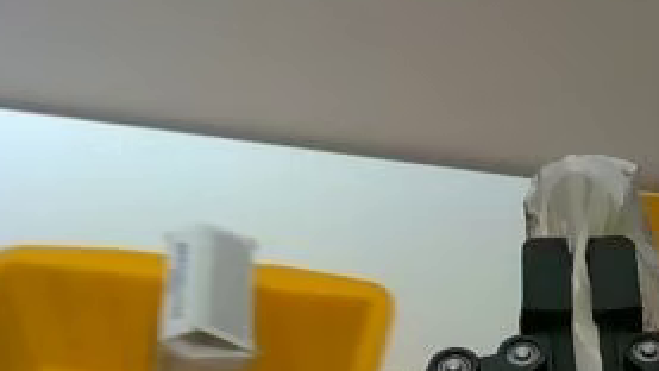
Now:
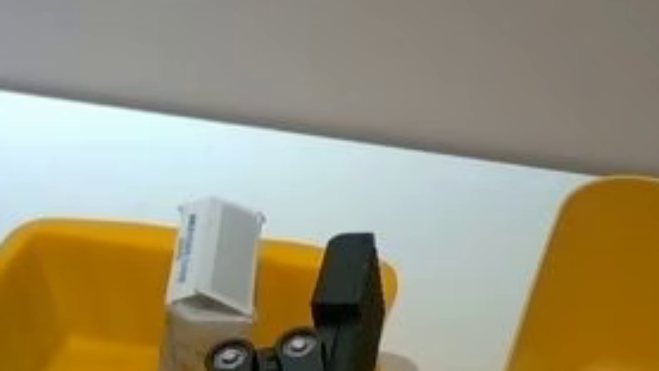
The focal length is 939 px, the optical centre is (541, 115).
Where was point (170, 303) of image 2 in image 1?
[164, 339]
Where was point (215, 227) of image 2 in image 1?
[208, 257]
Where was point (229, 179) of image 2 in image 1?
[209, 197]
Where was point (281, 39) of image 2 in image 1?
[253, 47]
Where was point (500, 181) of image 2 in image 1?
[482, 190]
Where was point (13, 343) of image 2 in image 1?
out of view
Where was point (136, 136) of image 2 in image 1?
[101, 150]
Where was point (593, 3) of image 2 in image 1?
[578, 9]
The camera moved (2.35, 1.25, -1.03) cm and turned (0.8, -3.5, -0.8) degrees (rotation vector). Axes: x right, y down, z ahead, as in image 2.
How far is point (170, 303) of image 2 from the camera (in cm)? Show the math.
In image 1: (164, 339)
Lens distortion: small
Corrected for the turn = (164, 339) rotated by (-0.8, 3.5, 0.8) degrees = (225, 343)
Shift in x = 225 - 170 = 55 px
Pixels from centre = 225 - 541 = -316 px
Depth = (focal length × move right - pixels from centre × move ahead) / shift = (939 × 2.35 - (-316) × (-1.03)) / 55 = (2206.65 - 325.48) / 55 = 1881.17 / 55 = 34.2 cm
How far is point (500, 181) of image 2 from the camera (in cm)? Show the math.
In image 1: (482, 190)
Lens distortion: small
Corrected for the turn = (482, 190) rotated by (-0.8, 3.5, 0.8) degrees = (538, 203)
Shift in x = 538 - 500 = 38 px
Pixels from centre = 538 - 541 = -3 px
Depth = (focal length × move right - pixels from centre × move ahead) / shift = (939 × 2.35 - (-3) × (-1.03)) / 38 = (2206.65 - 3.09) / 38 = 2203.56 / 38 = 58.0 cm
